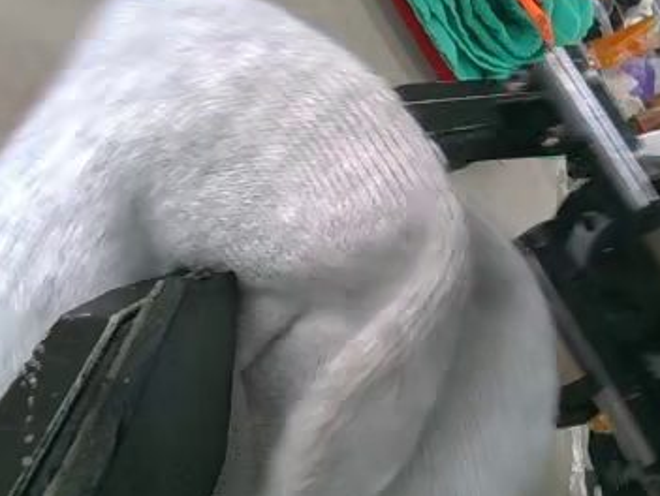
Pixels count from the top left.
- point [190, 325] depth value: 3.2 in.
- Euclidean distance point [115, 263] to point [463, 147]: 2.4 in.
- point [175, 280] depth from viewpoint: 3.3 in.
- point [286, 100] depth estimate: 3.7 in.
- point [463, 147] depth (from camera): 5.0 in.
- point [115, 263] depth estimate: 3.7 in.
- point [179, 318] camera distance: 3.1 in.
